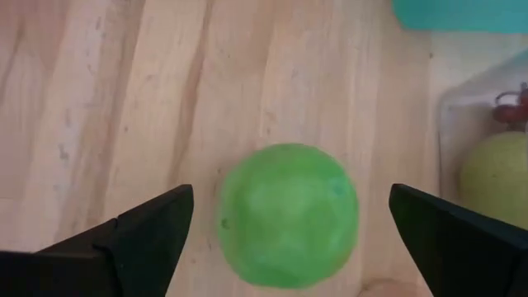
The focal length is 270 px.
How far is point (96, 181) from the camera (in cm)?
16.9
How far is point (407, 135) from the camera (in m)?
0.214
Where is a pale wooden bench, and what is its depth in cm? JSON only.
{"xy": [100, 91], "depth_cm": 17.5}
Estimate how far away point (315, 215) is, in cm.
11.8
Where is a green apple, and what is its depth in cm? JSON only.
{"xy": [289, 215], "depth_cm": 11.7}
